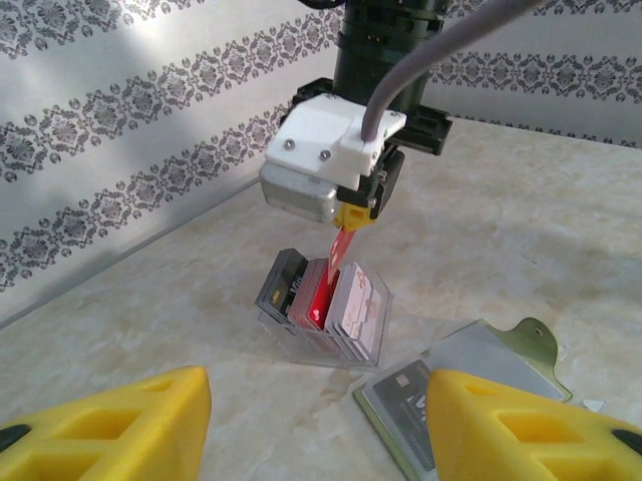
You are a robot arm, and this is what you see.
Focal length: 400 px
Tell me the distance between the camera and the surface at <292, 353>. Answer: I'd say 41.2 centimetres.
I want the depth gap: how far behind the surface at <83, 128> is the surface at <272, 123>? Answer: Roughly 20.5 centimetres farther from the camera.
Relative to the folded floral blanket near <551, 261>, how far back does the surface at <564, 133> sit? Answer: I don't see a folded floral blanket.
